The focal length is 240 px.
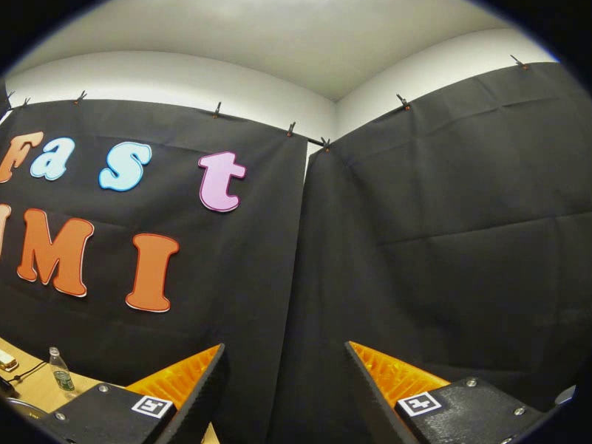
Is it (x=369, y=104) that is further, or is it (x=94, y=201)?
(x=369, y=104)

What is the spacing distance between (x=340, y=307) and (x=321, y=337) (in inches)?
5.67

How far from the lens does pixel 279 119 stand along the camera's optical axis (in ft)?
6.114

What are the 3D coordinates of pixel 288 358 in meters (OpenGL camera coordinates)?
(-0.020, -0.600, -0.813)

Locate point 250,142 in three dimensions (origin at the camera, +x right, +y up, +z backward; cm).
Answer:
(-18.5, 38.8, -97.8)

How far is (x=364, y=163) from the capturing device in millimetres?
868

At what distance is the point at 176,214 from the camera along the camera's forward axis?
0.784m

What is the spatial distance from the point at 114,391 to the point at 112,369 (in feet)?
3.017

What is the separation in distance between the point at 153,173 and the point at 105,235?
0.306 meters

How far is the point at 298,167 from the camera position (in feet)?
3.433

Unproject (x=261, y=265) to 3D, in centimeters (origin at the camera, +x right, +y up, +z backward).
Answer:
(-12.4, -17.5, -85.9)

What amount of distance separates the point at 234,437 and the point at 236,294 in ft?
2.586

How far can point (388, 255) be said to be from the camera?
0.662 meters

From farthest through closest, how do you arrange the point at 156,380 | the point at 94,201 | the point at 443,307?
the point at 94,201
the point at 443,307
the point at 156,380

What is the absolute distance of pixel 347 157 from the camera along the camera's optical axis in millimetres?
968

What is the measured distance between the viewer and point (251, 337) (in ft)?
2.556

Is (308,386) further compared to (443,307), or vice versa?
(308,386)

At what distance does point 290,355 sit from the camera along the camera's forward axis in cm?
80.8

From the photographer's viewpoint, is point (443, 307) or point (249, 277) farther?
point (249, 277)

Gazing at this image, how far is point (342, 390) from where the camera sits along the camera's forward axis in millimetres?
568

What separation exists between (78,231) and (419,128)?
1.208m

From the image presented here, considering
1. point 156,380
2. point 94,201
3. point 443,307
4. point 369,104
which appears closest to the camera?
point 156,380

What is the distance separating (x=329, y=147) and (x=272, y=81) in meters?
1.404
